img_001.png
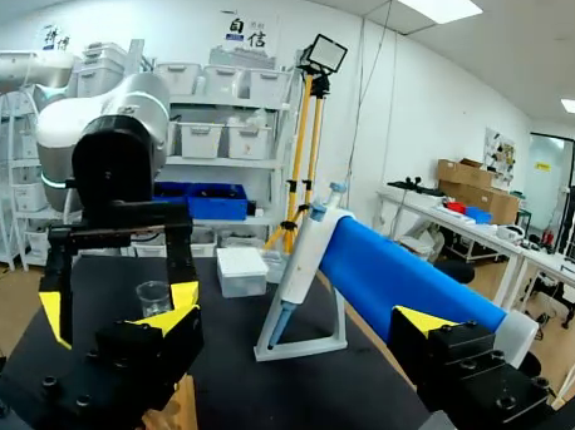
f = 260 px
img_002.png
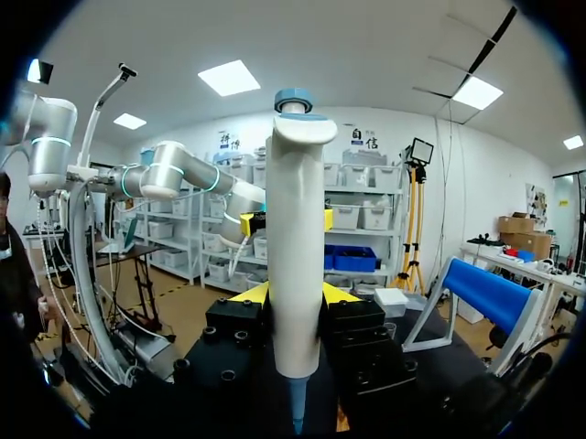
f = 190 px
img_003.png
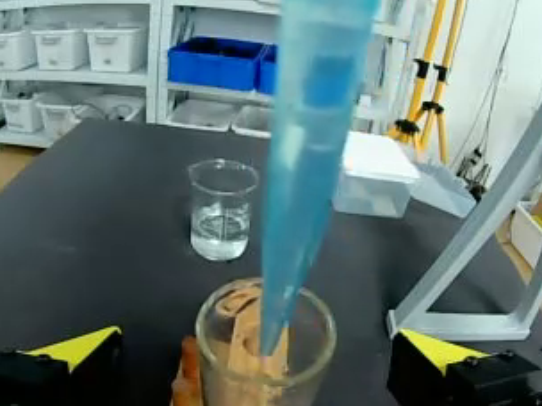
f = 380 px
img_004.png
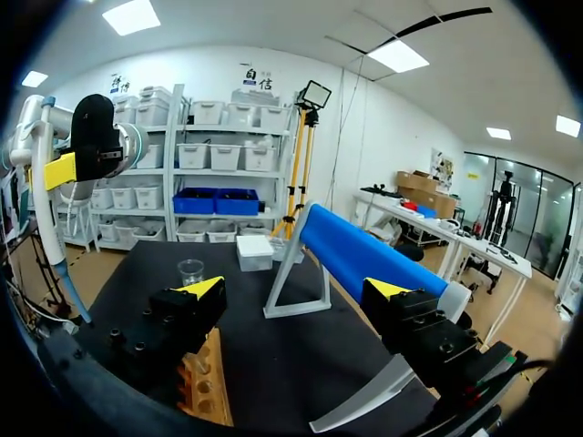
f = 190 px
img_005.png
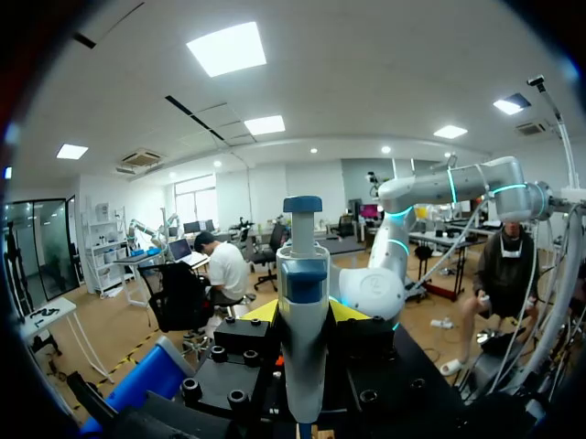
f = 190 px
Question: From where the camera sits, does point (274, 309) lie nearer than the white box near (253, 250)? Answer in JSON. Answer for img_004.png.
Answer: {"result": true}

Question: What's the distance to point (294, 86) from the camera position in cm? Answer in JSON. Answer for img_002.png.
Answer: {"result_cm": 202.3}

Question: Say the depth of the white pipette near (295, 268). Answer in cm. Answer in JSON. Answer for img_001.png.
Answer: {"result_cm": 28.8}

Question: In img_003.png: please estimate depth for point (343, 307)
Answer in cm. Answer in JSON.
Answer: {"result_cm": 33.9}

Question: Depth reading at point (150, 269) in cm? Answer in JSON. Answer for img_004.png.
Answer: {"result_cm": 45.8}

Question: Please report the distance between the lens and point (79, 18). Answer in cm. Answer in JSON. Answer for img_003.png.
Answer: {"result_cm": 194.4}

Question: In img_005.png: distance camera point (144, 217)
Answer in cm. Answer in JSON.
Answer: {"result_cm": 401.0}

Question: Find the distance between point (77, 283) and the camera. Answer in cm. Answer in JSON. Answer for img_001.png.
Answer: {"result_cm": 48.4}

